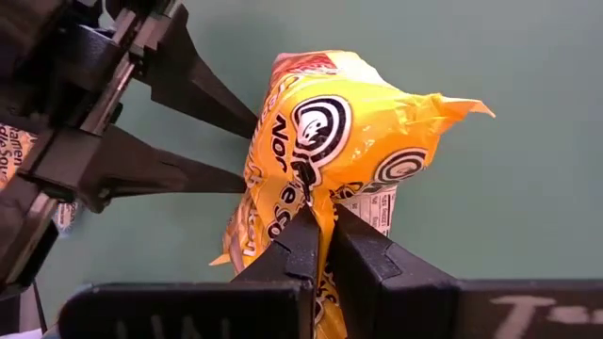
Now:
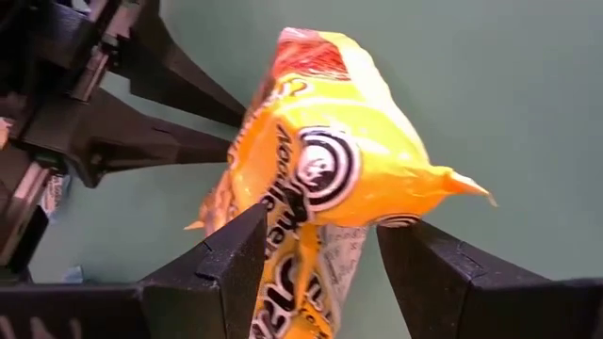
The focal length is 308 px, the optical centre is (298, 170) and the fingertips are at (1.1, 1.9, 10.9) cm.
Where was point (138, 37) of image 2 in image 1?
[165, 49]
